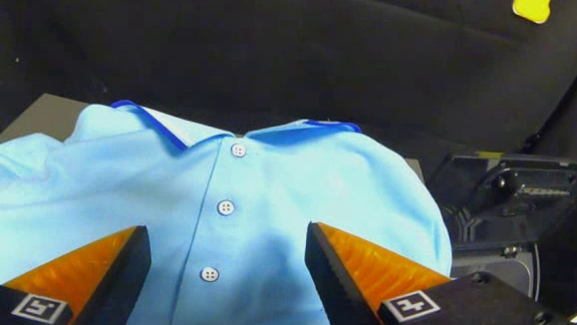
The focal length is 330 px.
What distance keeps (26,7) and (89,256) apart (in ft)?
2.588

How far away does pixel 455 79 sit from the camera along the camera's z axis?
73.3 cm

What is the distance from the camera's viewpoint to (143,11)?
55.5 cm

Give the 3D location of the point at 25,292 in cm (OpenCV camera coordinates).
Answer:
(-7.9, 5.6, 7.3)

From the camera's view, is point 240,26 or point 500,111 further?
point 500,111

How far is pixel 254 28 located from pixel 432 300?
0.653m

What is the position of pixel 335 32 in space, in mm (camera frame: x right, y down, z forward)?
(107, -305, 632)

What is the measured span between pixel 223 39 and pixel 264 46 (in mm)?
90

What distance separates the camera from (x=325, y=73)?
71.3 cm

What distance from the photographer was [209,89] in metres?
0.733

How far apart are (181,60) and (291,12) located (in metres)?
0.274

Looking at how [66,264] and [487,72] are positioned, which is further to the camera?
[487,72]

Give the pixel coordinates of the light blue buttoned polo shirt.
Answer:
(183,202)

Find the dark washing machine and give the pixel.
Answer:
[511,193]

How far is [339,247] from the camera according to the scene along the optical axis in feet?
0.440

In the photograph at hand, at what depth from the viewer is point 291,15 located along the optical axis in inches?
23.48

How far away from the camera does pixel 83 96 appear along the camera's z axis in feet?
2.369

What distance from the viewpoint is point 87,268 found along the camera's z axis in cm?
10.0

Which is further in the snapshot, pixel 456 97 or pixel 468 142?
pixel 468 142
